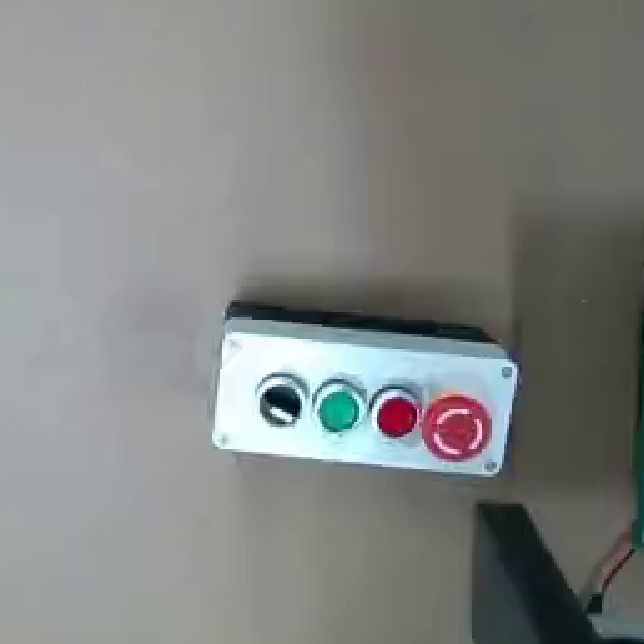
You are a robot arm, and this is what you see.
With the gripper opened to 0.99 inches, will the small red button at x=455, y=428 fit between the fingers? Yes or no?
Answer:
No
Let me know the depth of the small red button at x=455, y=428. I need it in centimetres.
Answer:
54.1 centimetres or so.
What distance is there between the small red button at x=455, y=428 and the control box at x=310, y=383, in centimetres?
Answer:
About 8.4 centimetres, straight-line.
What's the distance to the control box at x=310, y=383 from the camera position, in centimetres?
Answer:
About 55.4 centimetres.
